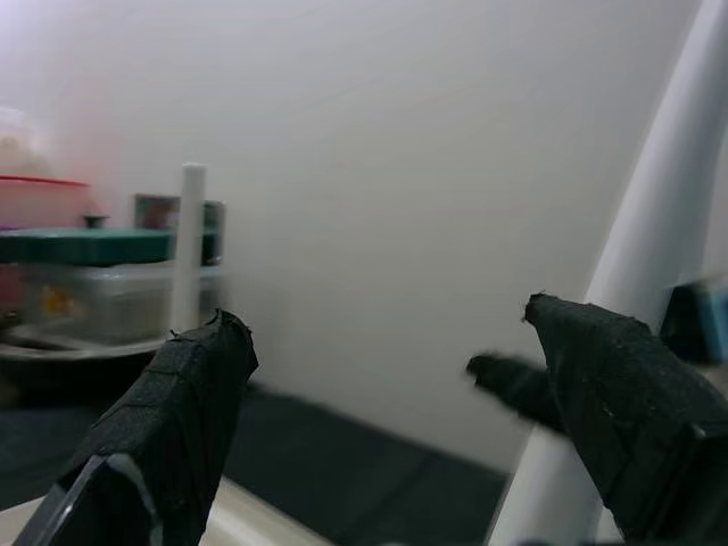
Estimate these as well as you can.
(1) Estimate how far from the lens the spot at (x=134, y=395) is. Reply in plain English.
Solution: Around 7.1 centimeters.
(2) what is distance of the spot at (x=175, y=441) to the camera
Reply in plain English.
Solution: That's 6.6 centimeters.
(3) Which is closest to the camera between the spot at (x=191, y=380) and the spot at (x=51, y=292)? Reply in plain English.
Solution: The spot at (x=191, y=380), it seems.
